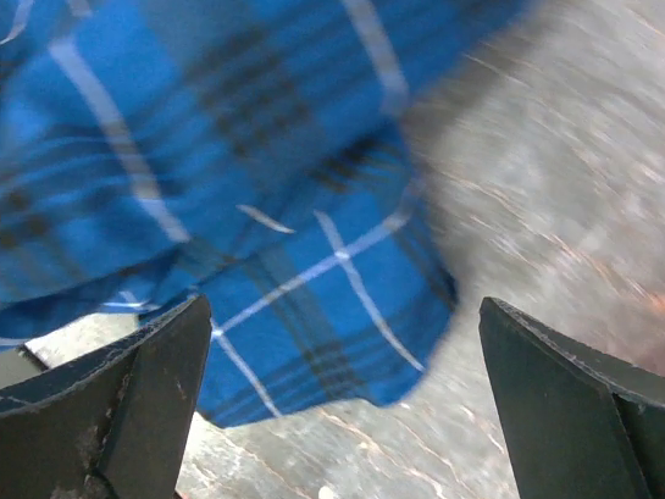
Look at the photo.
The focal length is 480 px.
(1) Based on this photo, what's the distance between the shirt at pixel (206, 171) and pixel (310, 482)? [centimeters] Use a full sentence.
Solution: Taking depth into account, the shirt at pixel (206, 171) and pixel (310, 482) are 27.3 cm apart.
(2) What's the distance from my viewpoint to the shirt at pixel (206, 171)? [centimeters] Use a full sentence.
Solution: Looking through the camera, the shirt at pixel (206, 171) is about 18.2 cm away.
(3) Find out if pixel (159, 392) is farther than 28 cm from the camera
Return a boolean.
Solution: False
